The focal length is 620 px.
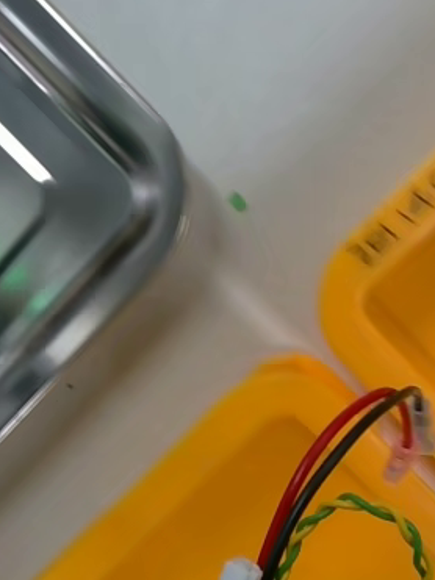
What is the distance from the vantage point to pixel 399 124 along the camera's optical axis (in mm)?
248

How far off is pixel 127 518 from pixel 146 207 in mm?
120

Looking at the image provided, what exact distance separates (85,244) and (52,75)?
6.8 centimetres

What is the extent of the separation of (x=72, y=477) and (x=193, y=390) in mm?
74

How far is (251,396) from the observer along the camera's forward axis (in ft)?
0.65

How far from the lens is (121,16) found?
0.862ft

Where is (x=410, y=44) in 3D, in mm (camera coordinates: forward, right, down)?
(244, 74, -94)

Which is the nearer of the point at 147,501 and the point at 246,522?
the point at 147,501

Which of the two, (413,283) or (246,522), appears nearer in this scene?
(413,283)

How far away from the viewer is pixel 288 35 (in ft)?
0.83

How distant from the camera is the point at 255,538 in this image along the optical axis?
0.27 m

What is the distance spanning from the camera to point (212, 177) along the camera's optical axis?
0.26 m

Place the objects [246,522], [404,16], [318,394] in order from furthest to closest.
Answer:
1. [246,522]
2. [404,16]
3. [318,394]

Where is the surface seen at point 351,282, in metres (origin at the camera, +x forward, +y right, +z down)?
(0.188, 0.041, -0.002)

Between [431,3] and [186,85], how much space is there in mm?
98

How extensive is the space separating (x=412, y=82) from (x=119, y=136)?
4.64 inches

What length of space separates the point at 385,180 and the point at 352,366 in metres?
0.09

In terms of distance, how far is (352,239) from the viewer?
0.614 feet

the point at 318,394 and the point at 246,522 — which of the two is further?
the point at 246,522

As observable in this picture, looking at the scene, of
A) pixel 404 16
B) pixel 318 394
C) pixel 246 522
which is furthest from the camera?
pixel 246 522

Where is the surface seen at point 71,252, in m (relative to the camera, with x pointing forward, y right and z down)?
(0.276, -0.063, -0.015)

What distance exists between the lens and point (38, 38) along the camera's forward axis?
10.10 inches

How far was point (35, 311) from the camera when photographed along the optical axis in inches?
11.08
